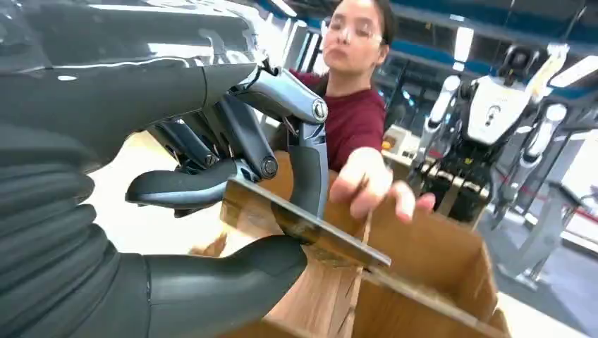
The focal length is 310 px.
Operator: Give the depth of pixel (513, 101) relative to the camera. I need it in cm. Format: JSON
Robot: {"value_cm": 68.7}
